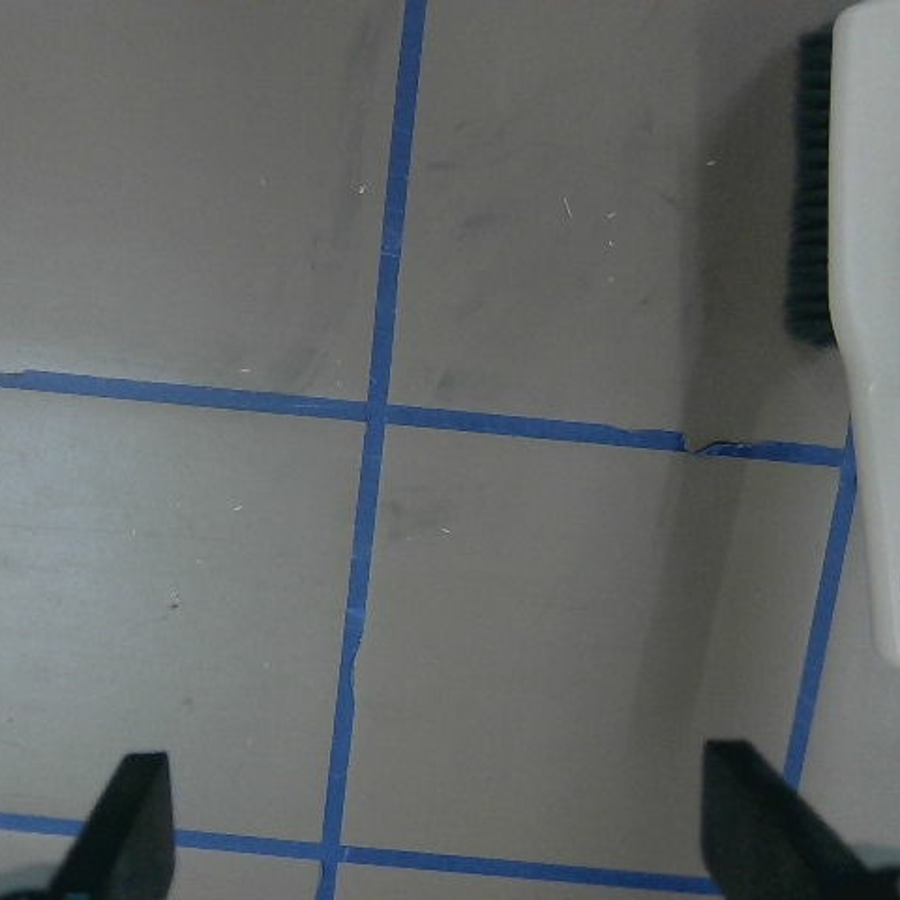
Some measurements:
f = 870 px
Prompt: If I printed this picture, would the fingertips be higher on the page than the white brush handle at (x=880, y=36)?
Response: no

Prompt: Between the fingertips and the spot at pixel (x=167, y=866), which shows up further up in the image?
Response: the fingertips

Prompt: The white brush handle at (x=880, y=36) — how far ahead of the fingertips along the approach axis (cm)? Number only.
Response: 21.2

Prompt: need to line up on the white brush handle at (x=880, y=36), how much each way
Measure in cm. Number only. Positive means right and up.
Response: [19.8, 20.9]

